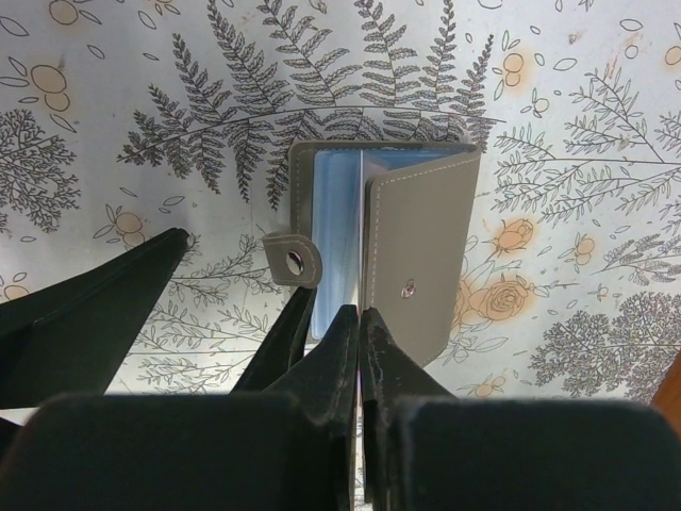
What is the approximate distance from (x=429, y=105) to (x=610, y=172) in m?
0.104

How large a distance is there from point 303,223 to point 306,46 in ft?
0.231

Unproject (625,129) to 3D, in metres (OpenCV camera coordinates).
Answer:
(0.137, -0.061, 0.213)

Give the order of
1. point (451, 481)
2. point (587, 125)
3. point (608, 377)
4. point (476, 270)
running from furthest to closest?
point (608, 377) → point (476, 270) → point (587, 125) → point (451, 481)

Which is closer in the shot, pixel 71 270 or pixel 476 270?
pixel 71 270

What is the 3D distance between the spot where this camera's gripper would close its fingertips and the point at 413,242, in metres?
0.045

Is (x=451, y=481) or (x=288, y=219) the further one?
(x=288, y=219)

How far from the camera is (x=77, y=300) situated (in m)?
0.154

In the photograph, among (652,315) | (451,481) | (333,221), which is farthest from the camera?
(652,315)

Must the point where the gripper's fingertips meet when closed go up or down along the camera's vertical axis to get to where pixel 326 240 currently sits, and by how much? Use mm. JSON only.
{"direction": "up", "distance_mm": 26}

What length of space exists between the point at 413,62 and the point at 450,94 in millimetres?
22

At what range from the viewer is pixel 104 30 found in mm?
167

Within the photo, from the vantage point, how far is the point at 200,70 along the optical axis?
17.7cm

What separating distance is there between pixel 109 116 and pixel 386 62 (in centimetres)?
11.0

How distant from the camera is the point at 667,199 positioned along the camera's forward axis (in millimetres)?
236

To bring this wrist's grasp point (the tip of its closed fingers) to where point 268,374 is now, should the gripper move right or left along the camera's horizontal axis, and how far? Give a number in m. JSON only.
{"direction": "left", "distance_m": 0.029}

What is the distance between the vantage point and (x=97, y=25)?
0.166 m

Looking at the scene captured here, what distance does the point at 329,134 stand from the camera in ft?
0.640

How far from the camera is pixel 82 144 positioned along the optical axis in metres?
0.183

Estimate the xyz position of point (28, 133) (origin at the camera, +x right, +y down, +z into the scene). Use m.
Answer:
(-0.118, -0.046, 0.178)

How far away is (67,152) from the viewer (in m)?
0.184

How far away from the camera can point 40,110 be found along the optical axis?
0.176 meters

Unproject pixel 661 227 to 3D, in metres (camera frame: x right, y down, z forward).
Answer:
(0.177, -0.016, 0.244)

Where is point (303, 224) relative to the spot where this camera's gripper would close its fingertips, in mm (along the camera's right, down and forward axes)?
(-22, -34, 53)

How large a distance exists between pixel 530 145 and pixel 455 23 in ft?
0.216

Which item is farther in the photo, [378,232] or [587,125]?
[587,125]

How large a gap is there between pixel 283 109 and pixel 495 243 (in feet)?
0.405
